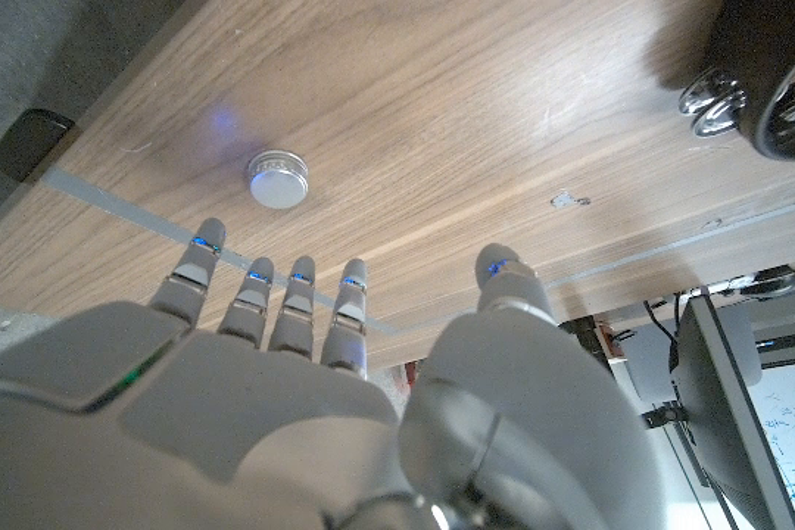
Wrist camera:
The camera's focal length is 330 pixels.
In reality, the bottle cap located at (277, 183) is 3.5 cm wide.
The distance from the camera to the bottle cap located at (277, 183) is 20.2 cm.
